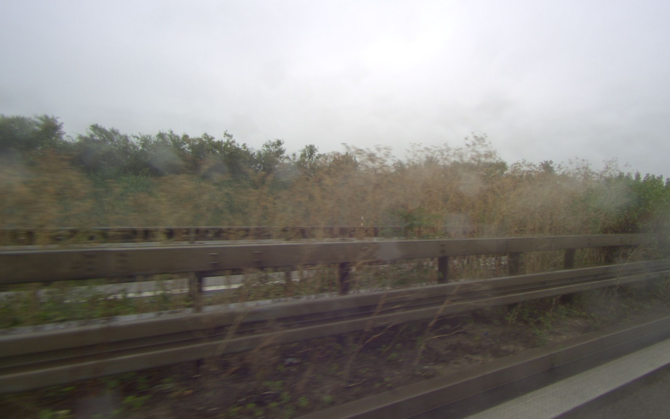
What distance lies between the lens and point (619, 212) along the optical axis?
6.13 meters

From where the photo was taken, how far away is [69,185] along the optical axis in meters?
2.57

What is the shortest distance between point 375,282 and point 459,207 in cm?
145

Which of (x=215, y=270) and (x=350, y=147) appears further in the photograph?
(x=350, y=147)

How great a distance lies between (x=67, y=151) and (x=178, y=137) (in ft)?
22.5

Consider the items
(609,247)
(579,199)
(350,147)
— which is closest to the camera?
(350,147)

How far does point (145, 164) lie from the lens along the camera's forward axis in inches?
1026

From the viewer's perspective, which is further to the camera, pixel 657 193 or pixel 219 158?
pixel 219 158

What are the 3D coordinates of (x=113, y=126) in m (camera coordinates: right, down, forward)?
(-15.33, -5.48, 25.25)

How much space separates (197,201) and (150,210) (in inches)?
14.3

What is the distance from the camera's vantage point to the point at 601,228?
591cm

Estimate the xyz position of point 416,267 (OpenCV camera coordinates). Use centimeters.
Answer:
(95, 65, 422)

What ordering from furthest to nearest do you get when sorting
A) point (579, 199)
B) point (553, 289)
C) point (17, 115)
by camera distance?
point (17, 115)
point (579, 199)
point (553, 289)

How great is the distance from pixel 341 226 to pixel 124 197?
6.58ft

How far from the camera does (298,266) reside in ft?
10.5

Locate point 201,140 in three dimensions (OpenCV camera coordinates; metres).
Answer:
(-9.87, -4.87, 26.93)

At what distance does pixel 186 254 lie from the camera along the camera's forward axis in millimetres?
2606

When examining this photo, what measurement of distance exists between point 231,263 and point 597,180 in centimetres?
703

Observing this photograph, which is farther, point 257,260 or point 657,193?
point 657,193

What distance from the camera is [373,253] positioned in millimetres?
3367

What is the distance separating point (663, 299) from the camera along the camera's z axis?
5.78 m

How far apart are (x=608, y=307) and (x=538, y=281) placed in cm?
143

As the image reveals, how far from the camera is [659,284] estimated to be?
19.3 feet
